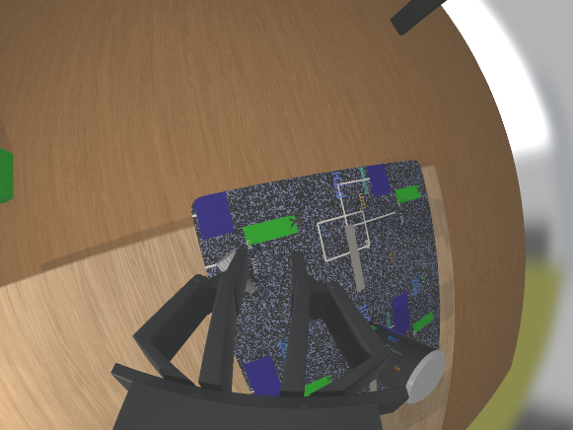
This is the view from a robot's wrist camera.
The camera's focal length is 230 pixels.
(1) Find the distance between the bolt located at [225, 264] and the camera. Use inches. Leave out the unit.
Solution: 8.3
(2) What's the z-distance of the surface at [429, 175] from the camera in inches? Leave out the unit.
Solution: 13.8
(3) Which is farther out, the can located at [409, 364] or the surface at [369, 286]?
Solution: surface at [369, 286]
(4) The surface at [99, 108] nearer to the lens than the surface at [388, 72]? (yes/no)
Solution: yes
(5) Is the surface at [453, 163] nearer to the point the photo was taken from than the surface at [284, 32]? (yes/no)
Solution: no
